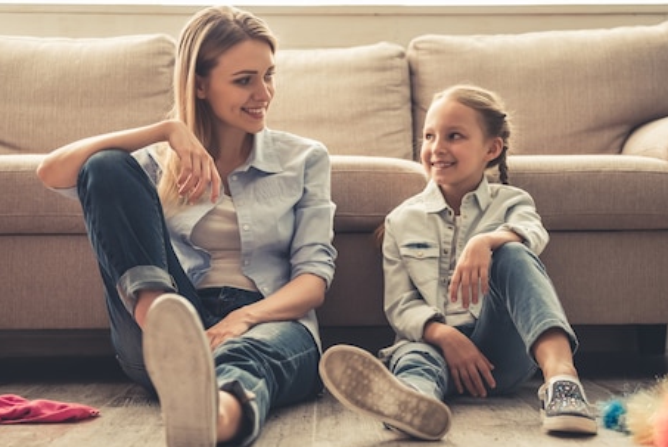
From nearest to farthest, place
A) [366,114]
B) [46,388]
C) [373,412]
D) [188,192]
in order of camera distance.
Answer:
1. [373,412]
2. [188,192]
3. [46,388]
4. [366,114]

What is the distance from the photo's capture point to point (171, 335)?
4.24 ft

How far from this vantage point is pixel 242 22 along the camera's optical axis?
1927 millimetres

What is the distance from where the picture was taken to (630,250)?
2380mm

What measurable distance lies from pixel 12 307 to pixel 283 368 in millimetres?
869

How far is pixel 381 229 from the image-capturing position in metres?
2.29

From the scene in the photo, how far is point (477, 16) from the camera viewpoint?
129 inches

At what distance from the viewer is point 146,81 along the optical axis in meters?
2.88

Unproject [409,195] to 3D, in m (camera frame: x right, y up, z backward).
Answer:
(0.17, 0.06, -2.37)

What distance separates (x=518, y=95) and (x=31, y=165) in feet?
4.37

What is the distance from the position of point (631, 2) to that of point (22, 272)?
2.09 meters

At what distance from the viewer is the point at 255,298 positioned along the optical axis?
193 centimetres

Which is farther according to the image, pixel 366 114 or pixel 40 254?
pixel 366 114

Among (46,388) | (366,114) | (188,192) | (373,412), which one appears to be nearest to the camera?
(373,412)

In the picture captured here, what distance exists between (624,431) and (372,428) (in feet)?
1.30

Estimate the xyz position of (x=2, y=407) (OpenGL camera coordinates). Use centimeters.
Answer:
(-57, -32, -183)

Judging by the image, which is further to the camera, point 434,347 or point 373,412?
point 434,347

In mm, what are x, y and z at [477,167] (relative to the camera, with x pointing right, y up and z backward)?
(288, 113, -2124)

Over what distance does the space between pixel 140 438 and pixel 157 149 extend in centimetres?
57

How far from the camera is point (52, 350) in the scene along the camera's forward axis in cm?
305

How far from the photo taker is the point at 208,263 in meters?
1.94

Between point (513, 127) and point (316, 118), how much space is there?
1.78ft

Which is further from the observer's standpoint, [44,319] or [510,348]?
[44,319]
